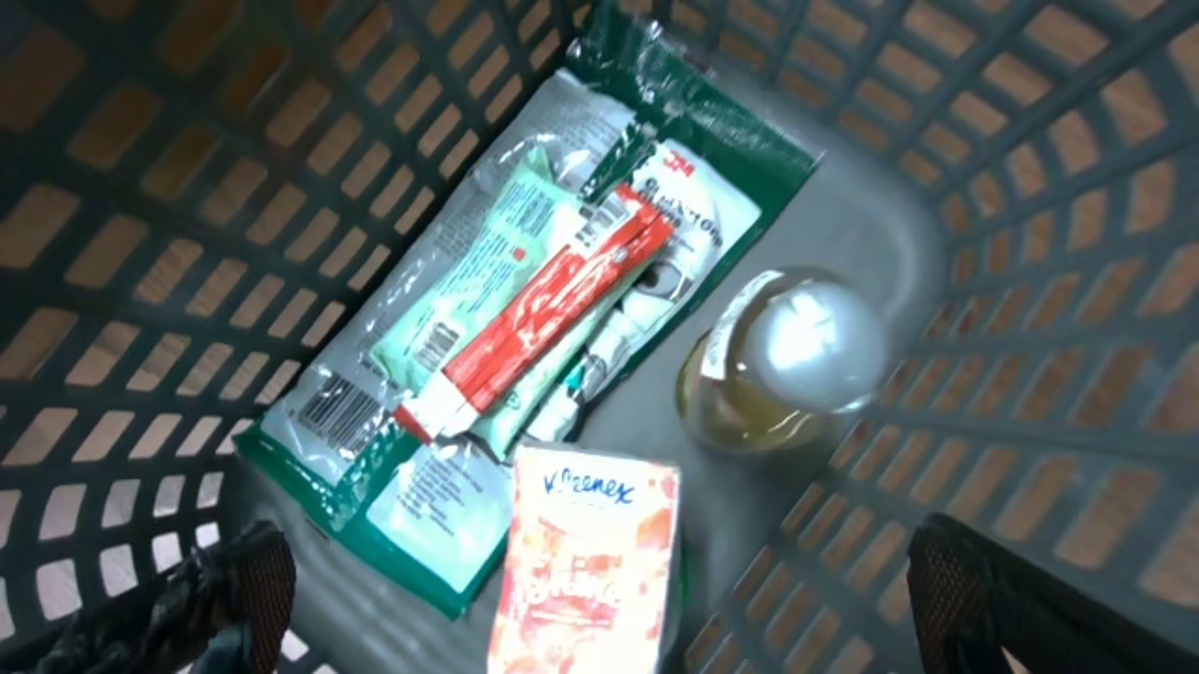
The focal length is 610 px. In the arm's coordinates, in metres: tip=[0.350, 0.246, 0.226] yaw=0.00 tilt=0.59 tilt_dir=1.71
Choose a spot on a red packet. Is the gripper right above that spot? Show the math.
Red packet: at (581, 618)
Spot straight below the gripper: (624, 491)
Offset right in the image ≈ -0.012 m
Offset up in the image ≈ -0.036 m
Image right, in the arm's axes = (cos(yaw), sin(yaw)) = (cos(0.00), sin(0.00)) = (1.000, 0.000)
Image up, in the arm's axes = (-sin(yaw), cos(yaw)) = (0.000, 1.000)
Move = offset right · image right + offset up · image up = -0.012 · (1.000, 0.000) + (-0.036) · (0.000, 1.000) = (-0.012, -0.036) m
Target = tip + move = (0.350, 0.246) + (-0.012, -0.036) = (0.338, 0.210) m
Distance to move = √((-0.012)² + (-0.036)²) = 0.038 m
Lined up (within 0.02 m)? 0.038 ≥ 0.02, so no
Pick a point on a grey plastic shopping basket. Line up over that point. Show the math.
Grey plastic shopping basket: at (244, 137)
Spot straight below the gripper: (624, 491)
Offset right in the image ≈ -0.130 m
Offset up in the image ≈ 0.115 m
Image right, in the arm's axes = (cos(yaw), sin(yaw)) = (cos(0.00), sin(0.00)) = (1.000, 0.000)
Image up, in the arm's axes = (-sin(yaw), cos(yaw)) = (0.000, 1.000)
Move = offset right · image right + offset up · image up = -0.130 · (1.000, 0.000) + 0.115 · (0.000, 1.000) = (-0.130, 0.115) m
Target = tip + move = (0.350, 0.246) + (-0.130, 0.115) = (0.220, 0.361) m
Distance to move = √((-0.130)² + 0.115²) = 0.174 m
Lined up to begin with (within 0.02 m)? 0.174 ≥ 0.02, so no
